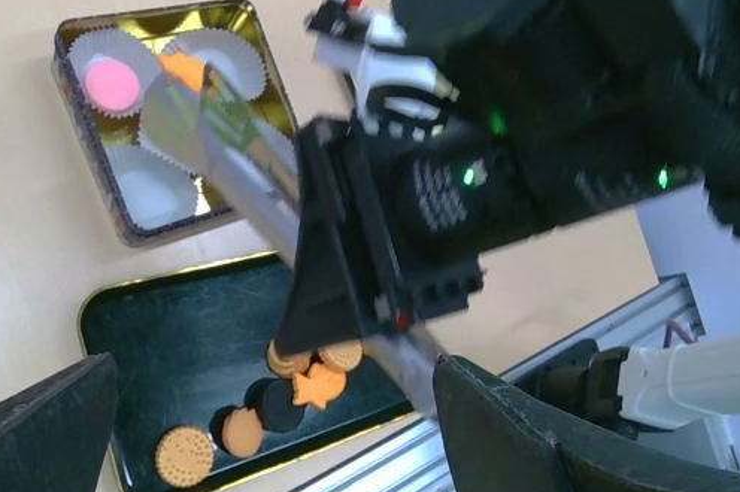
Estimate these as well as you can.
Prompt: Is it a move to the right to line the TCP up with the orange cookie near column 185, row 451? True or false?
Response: false

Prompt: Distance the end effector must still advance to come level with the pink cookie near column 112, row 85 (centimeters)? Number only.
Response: 35.5

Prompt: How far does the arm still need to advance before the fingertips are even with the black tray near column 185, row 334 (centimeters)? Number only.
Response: 20.8

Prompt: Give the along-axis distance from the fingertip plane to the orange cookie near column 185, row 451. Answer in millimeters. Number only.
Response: 122

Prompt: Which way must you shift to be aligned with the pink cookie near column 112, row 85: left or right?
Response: left

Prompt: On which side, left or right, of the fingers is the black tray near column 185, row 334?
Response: left

